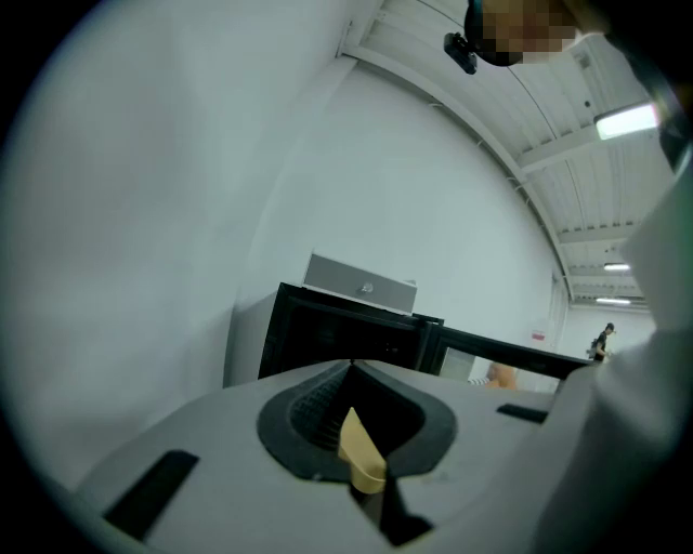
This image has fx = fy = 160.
Depth estimate for the fridge at (335, 334), please. (in cm)
34.7 cm
the depth at the surface at (368, 276)? (in cm)
32.2 cm
Please compute the straight-line distance between the surface at (222, 324) and the fridge at (335, 334). (in cm)
46.1 cm
So which is further, the surface at (264, 206) or the surface at (380, 226)?
The surface at (380, 226)
Please tell me the depth of the surface at (222, 324) as seen from the camera. (in cm)
50.5 cm
Between the surface at (376, 322) and the surface at (416, 137), which is at greater depth?
The surface at (416, 137)
